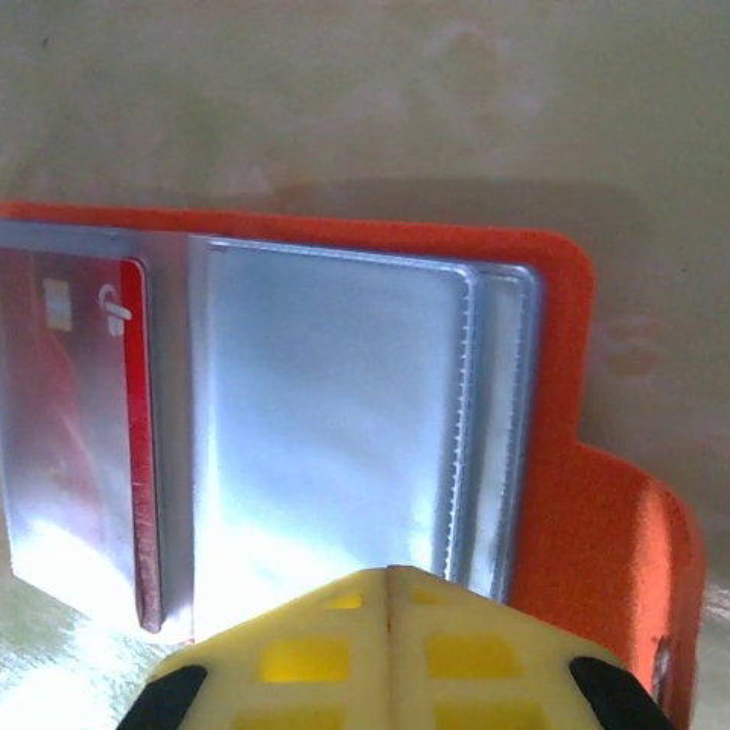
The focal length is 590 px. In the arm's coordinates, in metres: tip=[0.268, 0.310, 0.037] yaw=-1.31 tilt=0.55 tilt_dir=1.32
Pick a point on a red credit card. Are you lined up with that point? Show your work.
Red credit card: at (70, 356)
Spot straight below the gripper: (415, 567)
Offset right in the picture ~ -0.078 m
Offset up in the picture ~ 0.034 m
Picture right, in the arm's axes = (cos(yaw), sin(yaw)) = (cos(-1.31), sin(-1.31)) = (0.258, -0.966)
Picture up, in the arm's axes = (-sin(yaw), cos(yaw)) = (0.966, 0.258)
Move = offset right * picture right + offset up * picture up = -0.078 * (0.258, -0.966) + 0.034 * (0.966, 0.258) = (0.013, 0.084) m
Target = tip + move = (0.268, 0.310) + (0.013, 0.084) = (0.281, 0.394) m
Length of the move = sqrt(0.013**2 + 0.084**2) = 0.085 m
Lined up (within 0.02 m)? 0.085 >= 0.02, so no
